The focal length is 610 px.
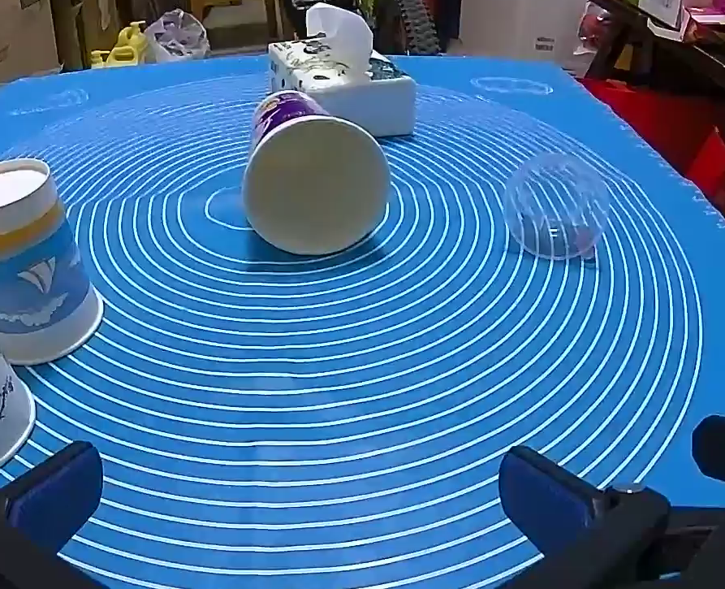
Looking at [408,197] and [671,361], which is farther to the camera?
[408,197]

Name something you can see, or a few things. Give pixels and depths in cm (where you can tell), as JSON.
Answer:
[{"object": "clear plastic cup", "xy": [556, 205]}, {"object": "purple-and-white paper cup", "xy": [315, 179], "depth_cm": 31.8}, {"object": "blue silicone mat", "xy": [304, 390], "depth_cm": 26.4}, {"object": "tissue box", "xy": [345, 86], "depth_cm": 43.5}]

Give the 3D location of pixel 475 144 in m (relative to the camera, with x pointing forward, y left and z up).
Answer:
(0.477, -0.093, 0.121)

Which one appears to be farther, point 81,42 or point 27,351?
point 81,42

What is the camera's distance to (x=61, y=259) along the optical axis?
25.7cm

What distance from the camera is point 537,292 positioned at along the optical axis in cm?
32.8

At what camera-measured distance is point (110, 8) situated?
156.7 centimetres

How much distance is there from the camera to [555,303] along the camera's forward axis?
32.0 centimetres

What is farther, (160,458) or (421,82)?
(421,82)

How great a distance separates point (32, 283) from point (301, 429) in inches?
5.45

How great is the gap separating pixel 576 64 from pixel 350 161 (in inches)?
51.16

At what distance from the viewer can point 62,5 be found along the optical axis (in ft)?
3.850

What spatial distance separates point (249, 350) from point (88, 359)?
7.9cm

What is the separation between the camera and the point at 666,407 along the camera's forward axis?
0.862 ft

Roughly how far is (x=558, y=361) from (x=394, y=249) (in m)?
0.117

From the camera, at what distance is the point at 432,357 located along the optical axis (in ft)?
0.931

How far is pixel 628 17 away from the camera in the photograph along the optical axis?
1.084 meters

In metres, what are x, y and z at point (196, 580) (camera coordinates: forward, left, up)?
(0.188, 0.056, -0.099)
